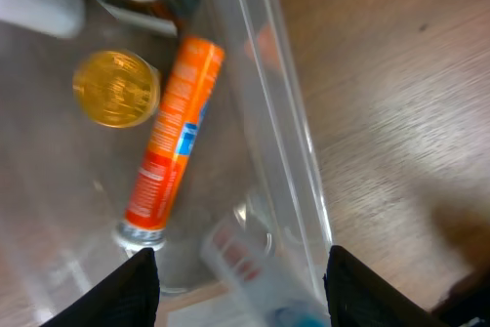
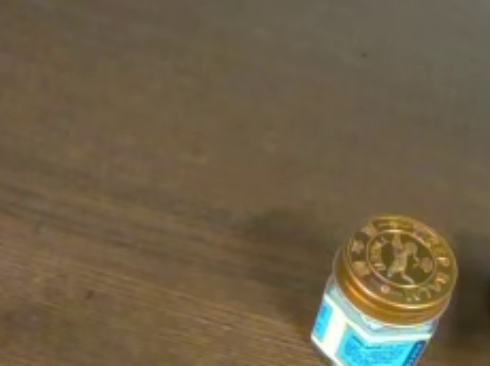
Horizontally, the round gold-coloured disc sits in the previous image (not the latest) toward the left.
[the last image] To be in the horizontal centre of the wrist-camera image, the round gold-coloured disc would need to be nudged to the left.
